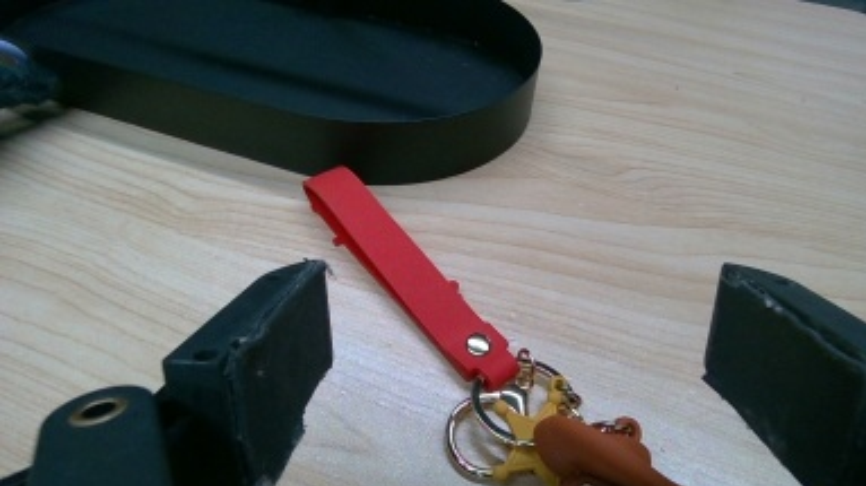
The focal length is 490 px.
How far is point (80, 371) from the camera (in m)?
0.14
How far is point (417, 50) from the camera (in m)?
0.28
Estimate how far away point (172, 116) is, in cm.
20.6
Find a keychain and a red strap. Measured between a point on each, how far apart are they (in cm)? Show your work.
Keychain: pixel (586, 457), depth ≈ 10.2 cm
Red strap: pixel (365, 227), depth ≈ 17.1 cm
Difference across the image ≈ 8.2 cm
Depth difference = 17.1 - 10.2 = 6.9 cm
Straight-line distance = sqrt(difference across the image^2 + depth difference^2) = sqrt(8.2^2 + 6.9^2) = 10.7 cm
